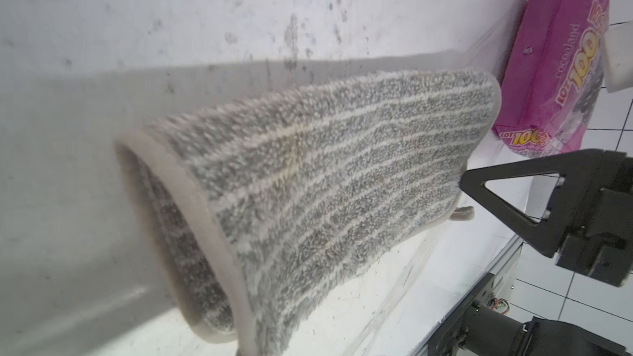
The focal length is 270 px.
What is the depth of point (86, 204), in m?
0.08
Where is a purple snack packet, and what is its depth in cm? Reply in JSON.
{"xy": [548, 79], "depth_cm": 24.4}
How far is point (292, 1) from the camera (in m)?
0.11
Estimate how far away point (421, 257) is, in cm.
26.6
